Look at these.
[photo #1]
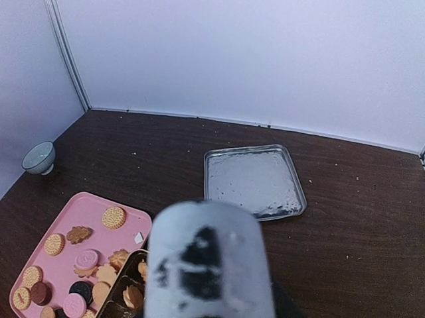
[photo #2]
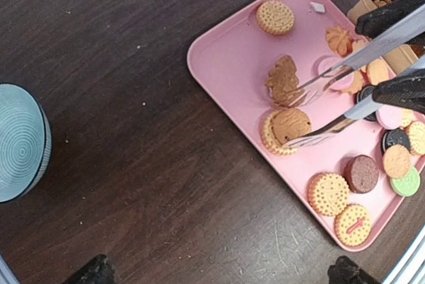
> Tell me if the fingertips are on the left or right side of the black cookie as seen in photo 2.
left
